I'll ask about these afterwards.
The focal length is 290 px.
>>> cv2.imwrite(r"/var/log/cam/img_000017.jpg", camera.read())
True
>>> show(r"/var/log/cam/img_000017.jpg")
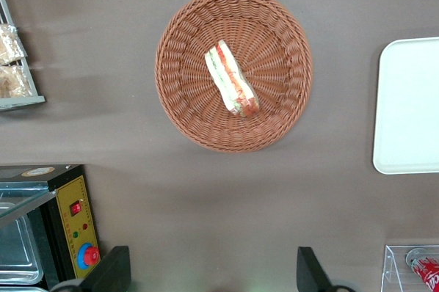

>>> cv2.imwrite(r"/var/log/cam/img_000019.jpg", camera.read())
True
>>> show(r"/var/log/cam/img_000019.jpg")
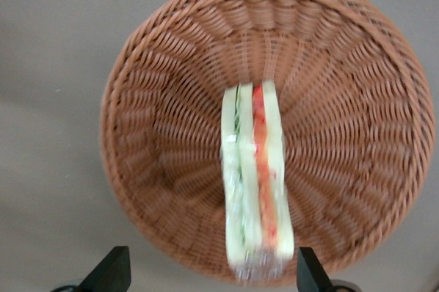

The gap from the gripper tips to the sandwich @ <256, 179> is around 0.07 m.
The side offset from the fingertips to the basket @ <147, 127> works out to 0.08 m to the left.
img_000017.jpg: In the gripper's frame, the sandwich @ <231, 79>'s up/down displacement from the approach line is 0.13 m up.
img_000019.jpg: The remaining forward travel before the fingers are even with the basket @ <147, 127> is 0.14 m.
